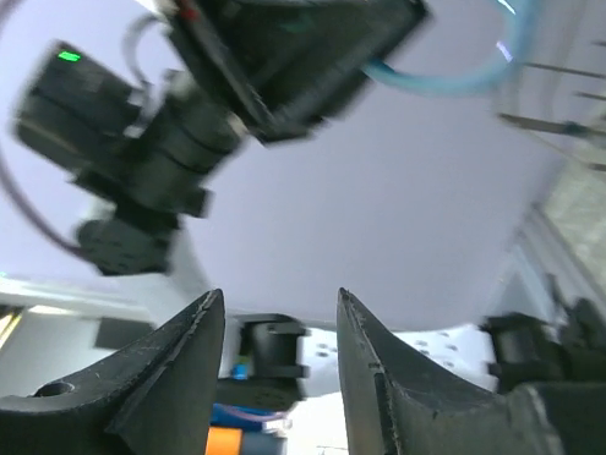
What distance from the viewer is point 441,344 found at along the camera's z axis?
499 millimetres

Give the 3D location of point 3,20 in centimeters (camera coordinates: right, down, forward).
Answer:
(-39.1, -27.0, 62.1)

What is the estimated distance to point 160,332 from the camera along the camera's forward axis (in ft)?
0.34

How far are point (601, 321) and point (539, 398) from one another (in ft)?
2.02

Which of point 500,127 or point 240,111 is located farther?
point 500,127

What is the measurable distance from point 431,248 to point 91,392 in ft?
2.48

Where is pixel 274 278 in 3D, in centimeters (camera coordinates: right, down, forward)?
(-4.9, 8.8, 82.9)

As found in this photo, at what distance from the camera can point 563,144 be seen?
26.46 inches

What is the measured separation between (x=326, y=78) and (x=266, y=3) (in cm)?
4.7

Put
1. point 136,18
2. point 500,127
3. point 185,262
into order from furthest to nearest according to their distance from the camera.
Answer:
point 500,127
point 136,18
point 185,262

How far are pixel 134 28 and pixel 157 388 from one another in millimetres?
636

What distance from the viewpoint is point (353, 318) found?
116 millimetres

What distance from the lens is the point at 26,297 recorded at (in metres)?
0.81

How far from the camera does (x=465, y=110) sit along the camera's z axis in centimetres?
65.4

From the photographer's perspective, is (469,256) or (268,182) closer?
(268,182)

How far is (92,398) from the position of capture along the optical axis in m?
0.07

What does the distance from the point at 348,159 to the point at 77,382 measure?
0.64m

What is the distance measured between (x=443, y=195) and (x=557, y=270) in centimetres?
18.8

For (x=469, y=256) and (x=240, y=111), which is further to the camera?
(x=469, y=256)

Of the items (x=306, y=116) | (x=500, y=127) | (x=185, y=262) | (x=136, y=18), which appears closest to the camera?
(x=306, y=116)

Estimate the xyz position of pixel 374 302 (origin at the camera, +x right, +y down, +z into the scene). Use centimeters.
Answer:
(12.6, 13.4, 85.5)

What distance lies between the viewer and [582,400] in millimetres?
33

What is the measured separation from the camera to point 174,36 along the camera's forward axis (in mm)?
255
